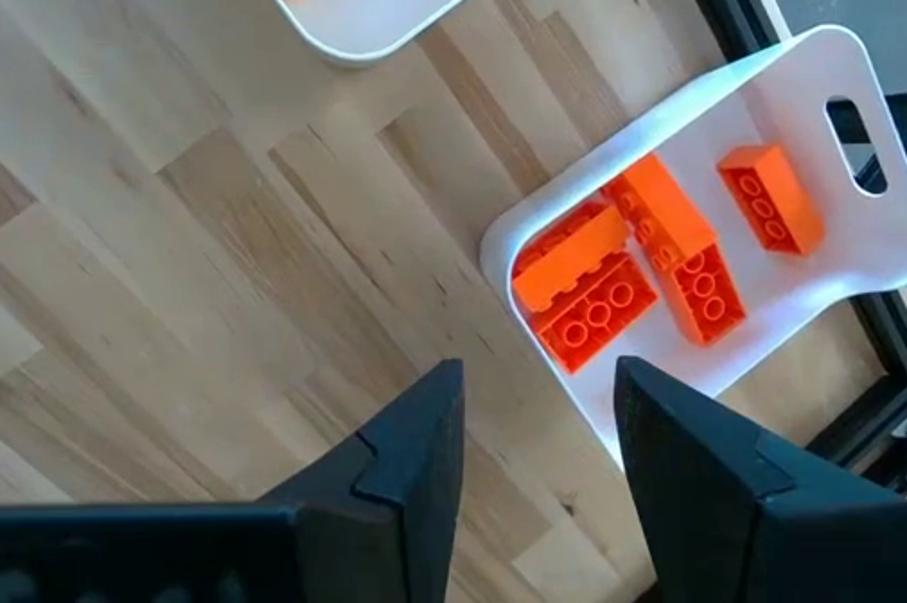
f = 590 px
The actual distance between the red-orange block near x=757, y=171 and the red-orange studded plastic brick near x=577, y=243 is close to eleven centimetres.
The real width of the red-orange block near x=757, y=171 is roughly three centimetres.
The longest visible dimension of the red-orange block near x=757, y=171 is seven centimetres.
From where the picture was taken, the red-orange studded plastic brick near x=577, y=243 is about twenty-nine centimetres away.
